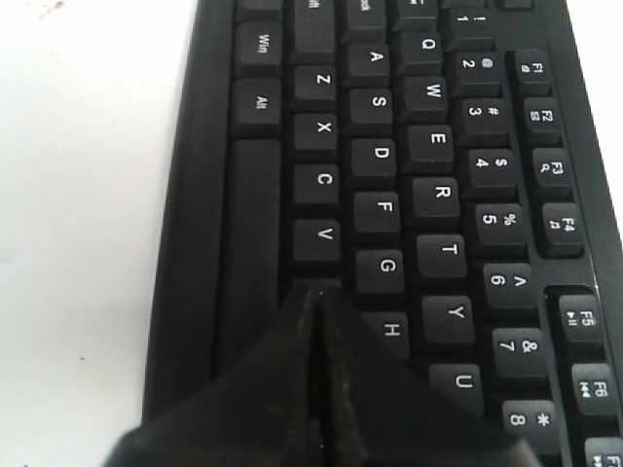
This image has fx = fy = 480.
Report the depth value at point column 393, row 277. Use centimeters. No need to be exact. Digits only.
14
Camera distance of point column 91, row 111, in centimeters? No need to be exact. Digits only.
18
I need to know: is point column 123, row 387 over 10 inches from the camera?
No
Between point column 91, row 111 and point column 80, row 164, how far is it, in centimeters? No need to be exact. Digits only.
2
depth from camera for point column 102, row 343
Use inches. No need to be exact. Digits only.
6
